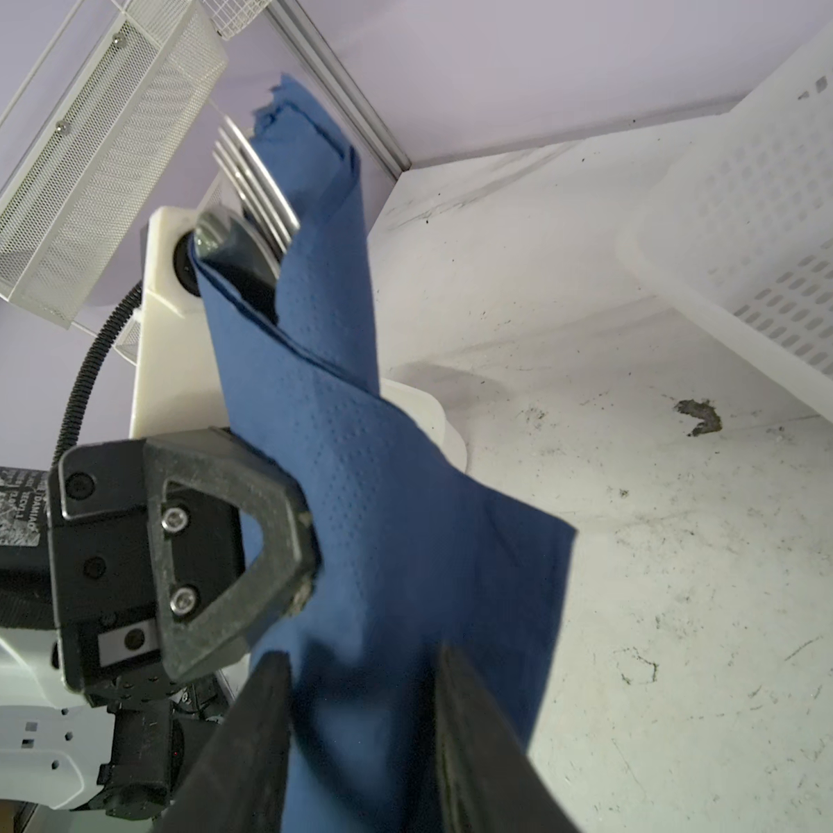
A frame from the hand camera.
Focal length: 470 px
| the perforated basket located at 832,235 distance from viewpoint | 320 millimeters |
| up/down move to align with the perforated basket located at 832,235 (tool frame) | Up: 39 millimeters |
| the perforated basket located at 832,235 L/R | Right |
